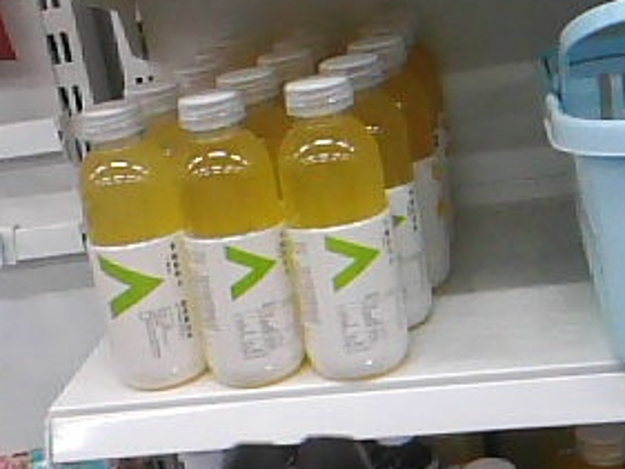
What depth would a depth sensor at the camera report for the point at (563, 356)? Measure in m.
0.669m
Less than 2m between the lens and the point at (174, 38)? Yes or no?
yes
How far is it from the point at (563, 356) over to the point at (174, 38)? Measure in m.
0.489m
